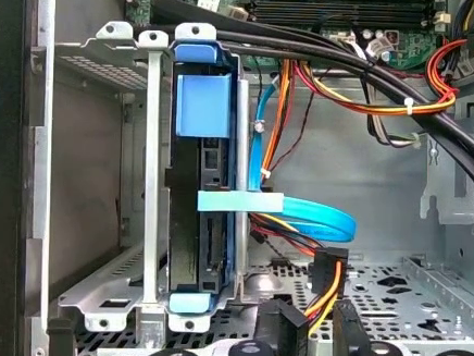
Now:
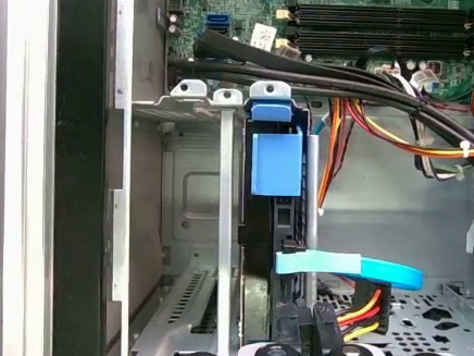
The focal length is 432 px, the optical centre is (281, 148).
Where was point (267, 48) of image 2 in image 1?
[214, 9]
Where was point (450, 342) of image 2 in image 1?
[398, 303]
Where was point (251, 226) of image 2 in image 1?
[179, 170]
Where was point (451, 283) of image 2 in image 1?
[413, 256]
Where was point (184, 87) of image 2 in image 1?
[110, 29]
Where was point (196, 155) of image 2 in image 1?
hidden
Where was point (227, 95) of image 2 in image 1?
[153, 37]
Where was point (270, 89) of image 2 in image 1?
[195, 31]
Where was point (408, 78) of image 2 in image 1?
[363, 47]
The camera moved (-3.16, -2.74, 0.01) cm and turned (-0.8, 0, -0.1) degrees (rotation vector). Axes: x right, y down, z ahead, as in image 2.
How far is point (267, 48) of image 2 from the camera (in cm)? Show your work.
In image 1: (214, 9)
Lens distortion: small
With the camera's turn undone = (214, 9) rotated by (0.8, 0, 0.1) degrees = (214, 2)
Disparity in x = 214 - 267 = -53 px
Pixels from centre = 214 - 281 = -67 px
Depth = (focal length * move right - pixels from centre * move ahead) / disparity = (432 * (-3.16) - (-67) * 0.01) / (-53) = (-1365.12 - (-0.67)) / (-53) = -1364.45 / (-53) = 25.7 cm
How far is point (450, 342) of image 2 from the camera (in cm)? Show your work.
In image 1: (398, 303)
Lens distortion: small
With the camera's turn undone = (398, 303) rotated by (0.8, 0, 0.1) degrees = (397, 296)
Disparity in x = 397 - 450 = -53 px
Pixels from centre = 397 - 281 = 116 px
Depth = (focal length * move right - pixels from centre * move ahead) / disparity = (432 * (-3.16) - 116 * 0.01) / (-53) = (-1365.12 - 1.16) / (-53) = -1366.28 / (-53) = 25.8 cm
